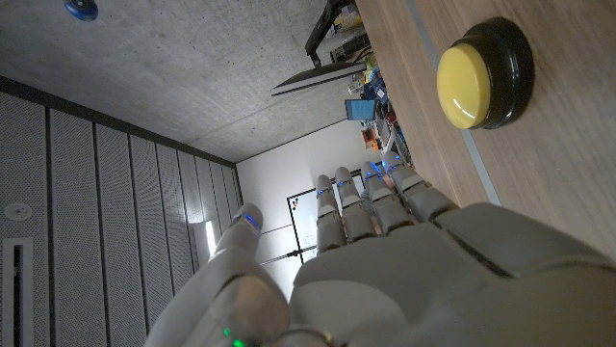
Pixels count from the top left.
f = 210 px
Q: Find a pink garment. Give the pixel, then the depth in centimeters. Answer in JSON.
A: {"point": null, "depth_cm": null}
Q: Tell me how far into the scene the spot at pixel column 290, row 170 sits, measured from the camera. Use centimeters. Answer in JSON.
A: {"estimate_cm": 305}
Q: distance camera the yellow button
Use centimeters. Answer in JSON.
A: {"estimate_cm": 17}
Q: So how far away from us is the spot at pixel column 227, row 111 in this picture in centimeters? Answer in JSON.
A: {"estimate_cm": 196}
